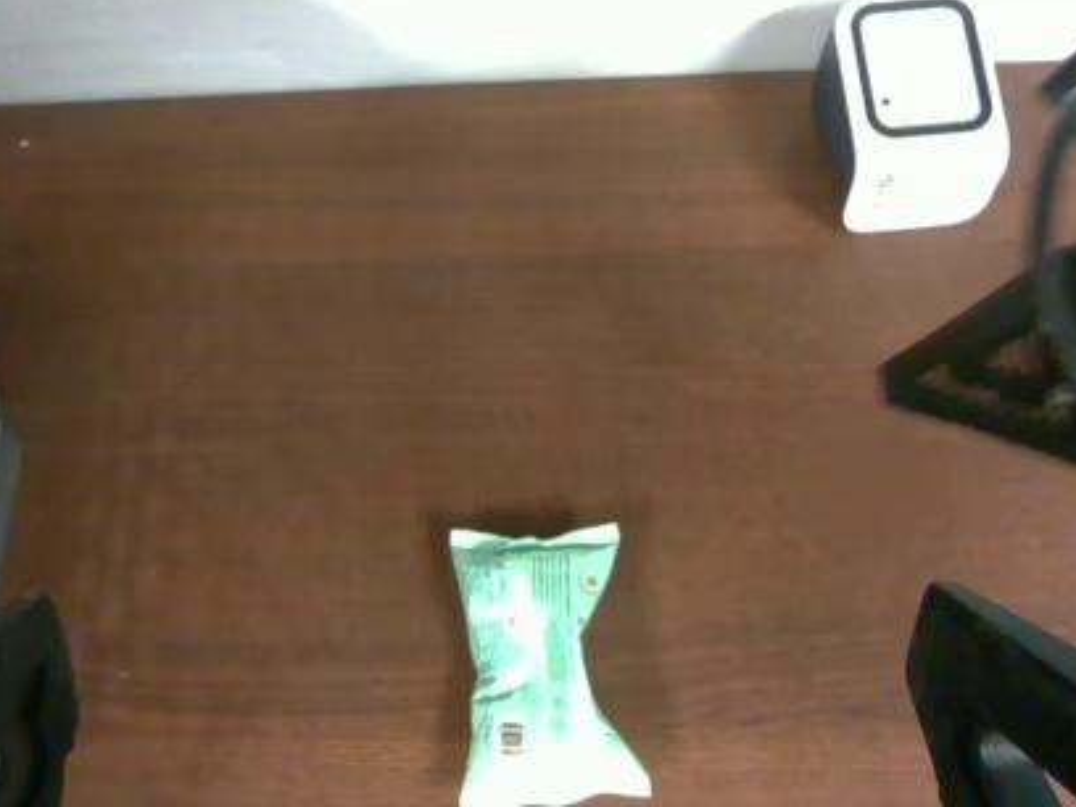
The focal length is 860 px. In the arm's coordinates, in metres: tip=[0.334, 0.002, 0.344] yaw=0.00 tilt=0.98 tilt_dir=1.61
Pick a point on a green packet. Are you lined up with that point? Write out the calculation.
Green packet: pixel (549, 752)
Spot straight below the gripper: (535, 784)
Offset right in the image ≈ 0.007 m
Offset up in the image ≈ 0.012 m
Image right, in the arm's axes = (cos(yaw), sin(yaw)) = (cos(0.00), sin(0.00)) = (1.000, 0.000)
Image up, in the arm's axes = (-sin(yaw), cos(yaw)) = (0.000, 1.000)
Move = offset right × image right + offset up × image up = 0.007 × (1.000, 0.000) + 0.012 × (0.000, 1.000) = (0.007, 0.012) m
New position = tip + move = (0.334, 0.002) + (0.007, 0.012) = (0.341, 0.014) m
Distance to move = √(0.007² + 0.012²) = 0.014 m
Lined up (within 0.02 m)? 0.014 < 0.02, so yes
